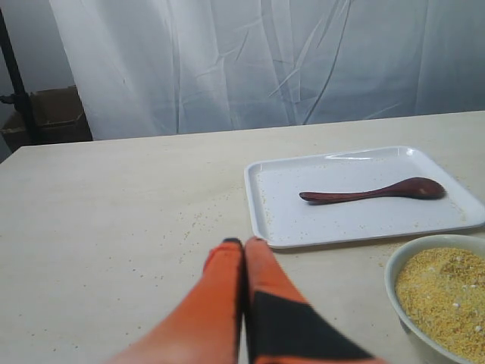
Input: Horizontal alignment with the bowl near (391, 282) requires moving which way, left or right?
Output: right
Input: Camera view: the tray near (273, 221) left or right of the gripper?
Output: right
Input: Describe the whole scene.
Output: A light tabletop holds a white tray with a dark brown spoon on it, and a bowl of yellowish, grainy material sits at the lower right. A red and black gripper reaches in from the bottom of the view. Behind the table are a pale hanging sheet and a dark brown box.
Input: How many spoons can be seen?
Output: There is one spoon.
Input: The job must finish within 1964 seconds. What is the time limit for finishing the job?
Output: The time limit is 1964 seconds.
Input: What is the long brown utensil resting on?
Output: The white tray
Input: Gripper-frame vertical error to the bowl near (391, 282)?
Output: down 134 millimetres
